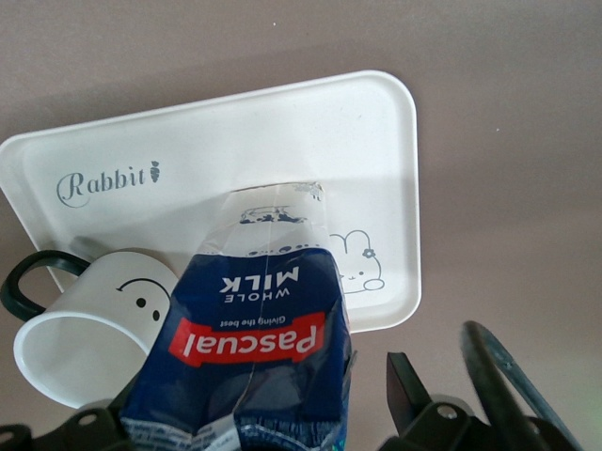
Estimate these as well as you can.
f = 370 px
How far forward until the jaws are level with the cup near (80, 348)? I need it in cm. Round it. The cup near (80, 348): 12 centimeters.
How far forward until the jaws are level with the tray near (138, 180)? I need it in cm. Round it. The tray near (138, 180): 12 centimeters.
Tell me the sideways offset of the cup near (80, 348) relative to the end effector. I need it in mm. It comes to 163 millimeters to the left.
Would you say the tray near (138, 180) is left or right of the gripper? Looks like left.
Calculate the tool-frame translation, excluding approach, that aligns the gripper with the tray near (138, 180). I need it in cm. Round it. Move the gripper 11 centimeters to the left and 8 centimeters up.
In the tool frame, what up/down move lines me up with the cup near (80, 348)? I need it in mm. In the gripper's frame, the vertical correction needed to align with the cup near (80, 348) is 49 millimeters down.
